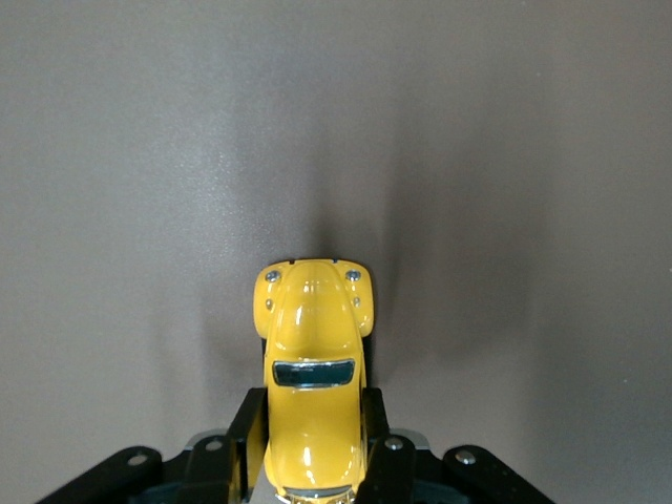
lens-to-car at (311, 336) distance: 148 mm
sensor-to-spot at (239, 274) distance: 172 mm
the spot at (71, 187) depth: 164 mm
